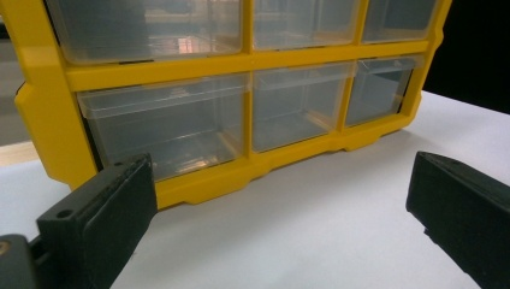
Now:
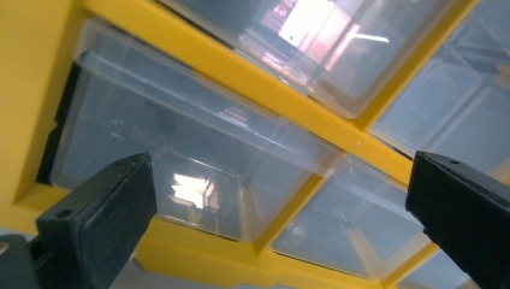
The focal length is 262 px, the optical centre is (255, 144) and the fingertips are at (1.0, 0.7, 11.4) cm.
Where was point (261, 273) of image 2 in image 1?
[257, 167]
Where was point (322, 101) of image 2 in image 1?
[218, 53]
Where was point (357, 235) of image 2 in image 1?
[312, 114]
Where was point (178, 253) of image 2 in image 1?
[204, 184]
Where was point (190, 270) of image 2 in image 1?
[217, 189]
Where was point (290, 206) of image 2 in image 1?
[246, 121]
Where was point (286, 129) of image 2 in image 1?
[211, 81]
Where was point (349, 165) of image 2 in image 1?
[257, 77]
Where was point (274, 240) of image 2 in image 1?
[252, 146]
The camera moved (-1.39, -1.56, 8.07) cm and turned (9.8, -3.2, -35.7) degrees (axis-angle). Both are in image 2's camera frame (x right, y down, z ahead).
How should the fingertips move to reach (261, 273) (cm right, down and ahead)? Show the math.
Match in image 1: (257, 167)
Lens distortion: small
Corrected for the turn = (257, 167) rotated by (-9.8, 3.2, 35.7) degrees = (243, 212)
Parallax in y = 212 − 273 = -61 px
Pixels from centre = 212 − 144 = 68 px
Depth = (focal length × move down − pixels from centre × move ahead) ÷ parallax = (262 × (-1.56) − 68 × 8.07) ÷ (-61) = (-408.72 − 548.76) ÷ (-61) = -957.48 ÷ (-61) = 15.7 cm
Right of the camera = (x − centre x) × depth ÷ focal length = (261 − 255) × 15.7 ÷ 262 = 0.4 cm
Down from the camera = (y − centre y) × depth ÷ focal length = (273 − 144) × 15.7 ÷ 262 = 7.7 cm
From the fingertips = (right, down, depth) − fingertips = (0.4, 7.7, 15.7) − (1.0, 0.7, 11.4) = (-0.6, 7.0, 4.3) cm
Is that point where the fingertips would close? no
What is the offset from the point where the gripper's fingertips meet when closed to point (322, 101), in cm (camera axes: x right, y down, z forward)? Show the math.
Match in image 1: (218, 53)
Lens distortion: small
Corrected for the turn = (218, 53) rotated by (-9.8, 3.2, 35.7) degrees = (277, 98)
Parallax in x = 277 − 322 = -45 px
Pixels from centre = 277 − 255 = 22 px
Depth = (focal length × move right − pixels from centre × move ahead) ÷ parallax = (262 × (-1.39) − 22 × 8.07) ÷ (-45) = (-364.18 − 177.54) ÷ (-45) = -541.72 ÷ (-45) = 12.0 cm
Right of the camera = (x − centre x) × depth ÷ focal length = (322 − 255) × 12.0 ÷ 262 = 3.1 cm
Down from the camera = (y − centre y) × depth ÷ focal length = (101 − 144) × 12.0 ÷ 262 = -2.0 cm
From the fingertips = (right, down, depth) − fingertips = (3.1, -2.0, 12.0) − (1.0, 0.7, 11.4) = (2.1, -2.7, 0.6) cm
Is that point where the fingertips would close? no
